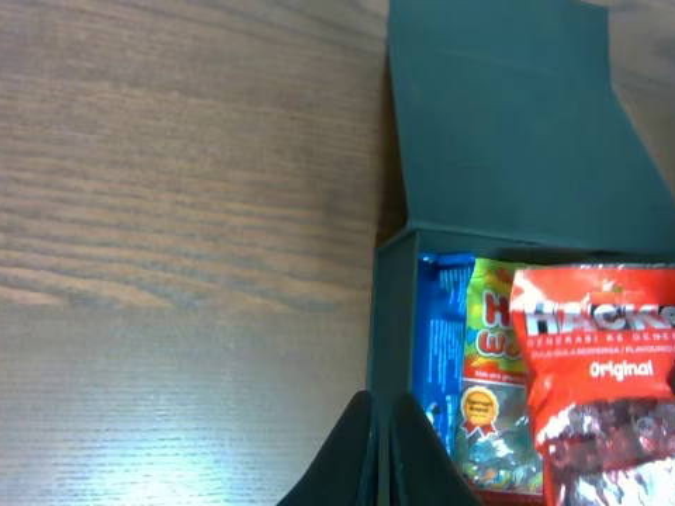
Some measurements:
<question>What's the camera's distance to pixel <470, 352>?
A) 28 cm
B) 40 cm
C) 78 cm
D) 56 cm</question>
<answer>A</answer>
<question>Looking at this photo, what's the depth of pixel <177, 229>?
A) 54 cm
B) 30 cm
C) 95 cm</question>
<answer>B</answer>
<question>Q: distance between pixel <191, 300> and pixel <570, 63>?
A) 74 cm
B) 35 cm
C) 8 cm
D) 17 cm</question>
<answer>B</answer>
<question>At what distance from the camera does pixel <648, 361> appear?
A) 22 cm
B) 33 cm
C) 50 cm
D) 77 cm</question>
<answer>A</answer>
<question>Please verify whether the lens is less than 40 cm from pixel <116, 92>.
A) Yes
B) No</question>
<answer>A</answer>
<question>Next, the distance between pixel <177, 229> and pixel <470, 352>.
A) 20 cm
B) 10 cm</question>
<answer>A</answer>
<question>What's the depth to pixel <387, 127>?
A) 34 cm
B) 20 cm</question>
<answer>A</answer>
<question>Quick one: depth of pixel <191, 300>?
A) 30 cm
B) 60 cm
C) 121 cm</question>
<answer>A</answer>
